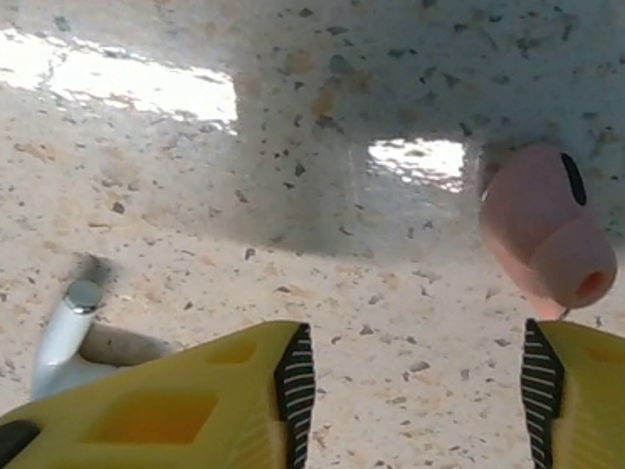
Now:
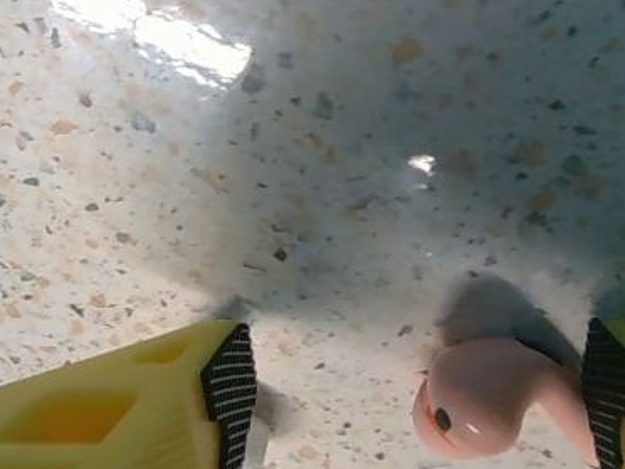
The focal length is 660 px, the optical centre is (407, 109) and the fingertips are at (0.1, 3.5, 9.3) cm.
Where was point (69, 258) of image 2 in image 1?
out of view
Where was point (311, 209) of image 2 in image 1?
[131, 158]
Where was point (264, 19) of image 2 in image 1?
out of view
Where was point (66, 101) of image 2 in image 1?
out of view
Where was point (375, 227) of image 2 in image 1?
[191, 162]
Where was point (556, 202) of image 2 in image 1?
[336, 102]
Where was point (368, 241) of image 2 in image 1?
[189, 176]
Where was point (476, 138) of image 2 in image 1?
[248, 59]
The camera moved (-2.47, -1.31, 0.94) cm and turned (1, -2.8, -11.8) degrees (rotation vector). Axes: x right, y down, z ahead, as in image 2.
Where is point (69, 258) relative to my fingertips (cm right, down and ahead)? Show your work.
Same point in image 1: out of view, so can't triangulate
Estimated depth ≈ 10.4 cm
Right of the camera = (x - centre x) × depth / focal length = (69 - 407) × 10.4 / 660 = -5.3 cm
Down from the camera = (y - centre y) × depth / focal length = (258 - 109) × 10.4 / 660 = 2.3 cm
Offset = (right, down, depth) - fingertips = (-5.3, 2.3, 10.4) - (0.1, 3.5, 9.3) = (-5.4, -1.2, 1.1) cm
Would closing now pinch that exact spot? no
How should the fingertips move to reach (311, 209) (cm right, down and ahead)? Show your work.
Same point in image 1: (131, 158)
Lens distortion: small
Without the rotation = (131, 158) rotated by (-1, 2.8, 11.8) degrees = (163, 115)
Disparity in x = 163 - 311 = -148 px
Pixels from centre = 163 - 407 = -244 px
Depth = (focal length × move right - pixels from centre × move ahead) / disparity = (660 × (-2.47) - (-244) × 0.94) / (-148) = (-1630.2 - (-229.36)) / (-148) = -1400.84 / (-148) = 9.5 cm
Right of the camera = (x - centre x) × depth / focal length = (311 - 407) × 9.5 / 660 = -1.4 cm
Down from the camera = (y - centre y) × depth / focal length = (209 - 109) × 9.5 / 660 = 1.4 cm
Offset = (right, down, depth) - fingertips = (-1.4, 1.4, 9.5) - (0.1, 3.5, 9.3) = (-1.5, -2.1, 0.2) cm
Would closing now pinch that exact spot? maybe
